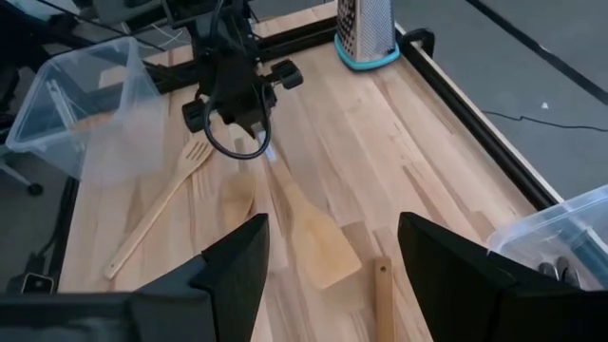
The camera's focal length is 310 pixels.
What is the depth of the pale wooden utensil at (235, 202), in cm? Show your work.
True size ≈ 5.6 cm
Edge pixels: (220, 202), (252, 202)
Apparent size = 252 - 220 = 32 px
Distance from the camera = focal length · true size / apparent size = 310 · 5.6 / 32 = 54.2 cm
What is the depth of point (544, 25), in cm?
210.7
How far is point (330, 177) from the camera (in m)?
0.53
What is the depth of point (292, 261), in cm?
45.0
